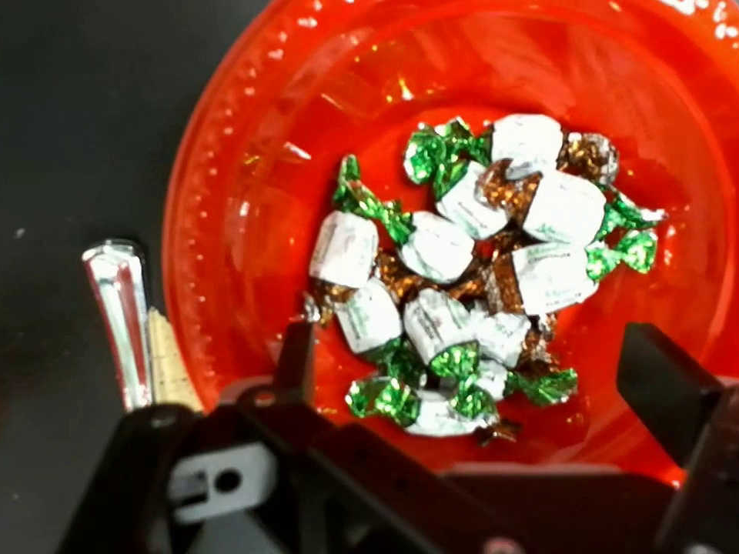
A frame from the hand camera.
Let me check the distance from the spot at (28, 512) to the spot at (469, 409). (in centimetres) About 16.1 centimeters
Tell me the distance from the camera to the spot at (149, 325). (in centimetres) About 18.5 centimeters
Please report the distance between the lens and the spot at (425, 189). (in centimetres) About 18.4 centimeters
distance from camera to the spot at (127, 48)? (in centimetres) About 17.8 centimeters
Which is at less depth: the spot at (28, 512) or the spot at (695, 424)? The spot at (695, 424)
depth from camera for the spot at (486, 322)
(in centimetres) About 18.6 centimeters
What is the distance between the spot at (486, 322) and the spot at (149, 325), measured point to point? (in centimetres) About 11.1 centimeters
